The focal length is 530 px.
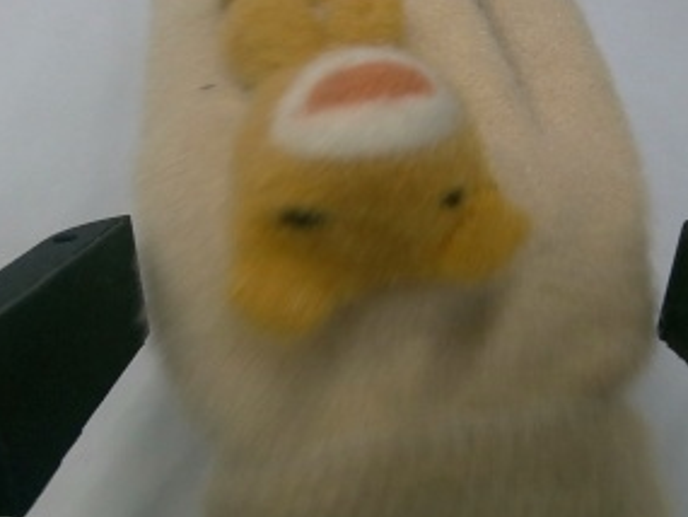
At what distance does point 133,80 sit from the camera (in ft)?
0.47

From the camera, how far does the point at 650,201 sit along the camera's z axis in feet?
0.41

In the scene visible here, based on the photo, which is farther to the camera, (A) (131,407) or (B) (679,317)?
(A) (131,407)

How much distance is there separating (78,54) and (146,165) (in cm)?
5.5

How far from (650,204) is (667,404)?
0.05 meters

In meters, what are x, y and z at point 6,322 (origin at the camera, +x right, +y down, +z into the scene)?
(-0.037, 0.007, 0.059)

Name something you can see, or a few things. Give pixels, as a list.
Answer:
- glove (387,262)

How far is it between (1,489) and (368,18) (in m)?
0.11

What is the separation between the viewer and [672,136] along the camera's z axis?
0.439 feet

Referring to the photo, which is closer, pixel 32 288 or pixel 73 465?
pixel 32 288

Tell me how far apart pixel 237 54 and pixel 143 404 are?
81mm

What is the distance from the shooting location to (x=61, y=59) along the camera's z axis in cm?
14.7

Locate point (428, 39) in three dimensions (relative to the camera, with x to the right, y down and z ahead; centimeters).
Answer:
(2.1, -5.3, 12.5)

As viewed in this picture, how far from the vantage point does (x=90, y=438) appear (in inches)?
4.70

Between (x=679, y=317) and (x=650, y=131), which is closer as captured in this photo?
(x=679, y=317)

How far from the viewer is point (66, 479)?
11.7 cm

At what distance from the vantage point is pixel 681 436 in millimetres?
116

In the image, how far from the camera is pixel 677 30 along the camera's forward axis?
5.63 inches
